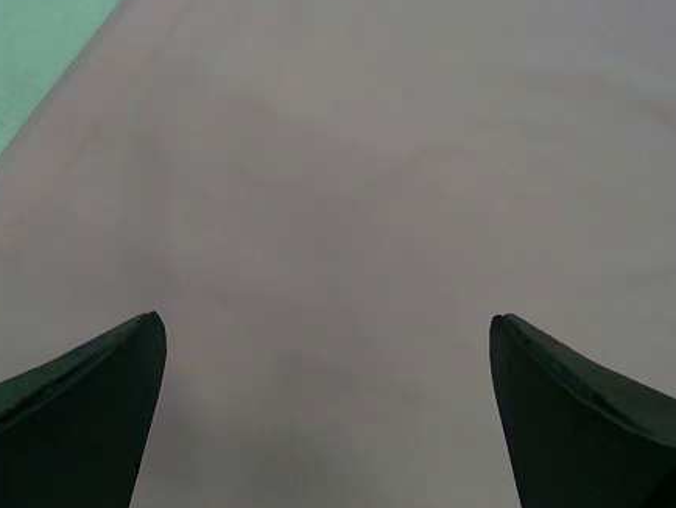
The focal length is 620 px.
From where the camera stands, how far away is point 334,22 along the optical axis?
0.904ft

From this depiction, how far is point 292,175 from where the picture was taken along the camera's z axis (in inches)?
10.03

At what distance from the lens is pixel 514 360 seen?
127mm

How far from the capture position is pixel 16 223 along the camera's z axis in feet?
0.694

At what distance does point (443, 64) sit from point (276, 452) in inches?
7.62

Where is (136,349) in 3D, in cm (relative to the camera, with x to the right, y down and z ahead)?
(-4.3, 2.0, 13.0)

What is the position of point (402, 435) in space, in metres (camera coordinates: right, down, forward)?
(0.027, 0.076, 0.255)

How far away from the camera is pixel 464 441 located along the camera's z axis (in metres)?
0.266

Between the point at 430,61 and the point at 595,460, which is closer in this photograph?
the point at 595,460

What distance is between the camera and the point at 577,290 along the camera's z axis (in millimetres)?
306

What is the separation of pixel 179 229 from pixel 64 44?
0.081 m

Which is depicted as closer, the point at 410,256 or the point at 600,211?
the point at 410,256

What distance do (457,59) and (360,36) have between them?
0.171ft

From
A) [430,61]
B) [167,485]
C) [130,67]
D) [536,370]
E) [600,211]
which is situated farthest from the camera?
[600,211]

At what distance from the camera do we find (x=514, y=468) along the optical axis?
127mm

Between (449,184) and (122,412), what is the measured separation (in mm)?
200

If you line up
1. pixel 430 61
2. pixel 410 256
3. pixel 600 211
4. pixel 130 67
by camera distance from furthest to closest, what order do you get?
pixel 600 211 > pixel 430 61 > pixel 410 256 > pixel 130 67

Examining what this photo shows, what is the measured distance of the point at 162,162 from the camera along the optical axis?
0.235 m

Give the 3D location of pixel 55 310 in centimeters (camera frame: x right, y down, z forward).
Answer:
(-9.7, 2.0, 21.2)

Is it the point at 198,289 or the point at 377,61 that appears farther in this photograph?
the point at 377,61

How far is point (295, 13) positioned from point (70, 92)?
101mm

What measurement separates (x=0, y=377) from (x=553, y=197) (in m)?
0.256

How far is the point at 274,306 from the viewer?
0.796 ft
